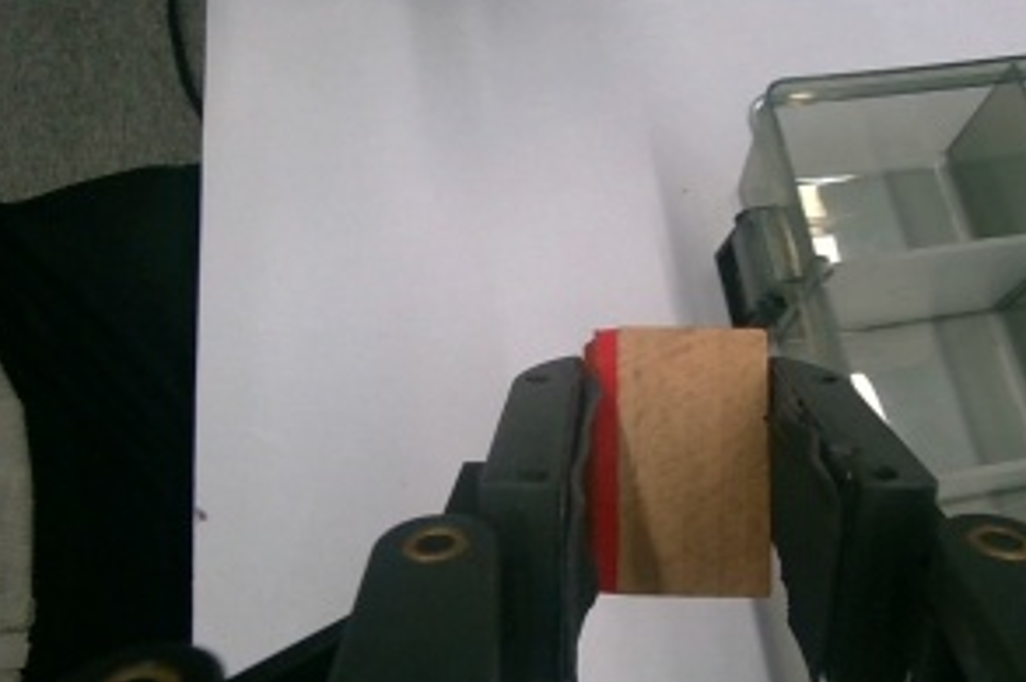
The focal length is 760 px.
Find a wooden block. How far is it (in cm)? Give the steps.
Location: (677, 484)
Opposite edges: (679, 330), (679, 592)
Apparent size = 592 - 330 = 262 px
Actual size: about 2.9 cm
Distance from the camera = focal length * actual size / apparent size = 760 * 2.9 / 262 = 8.4 cm
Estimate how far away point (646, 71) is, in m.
0.229
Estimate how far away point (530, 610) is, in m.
0.072
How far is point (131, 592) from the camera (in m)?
0.245
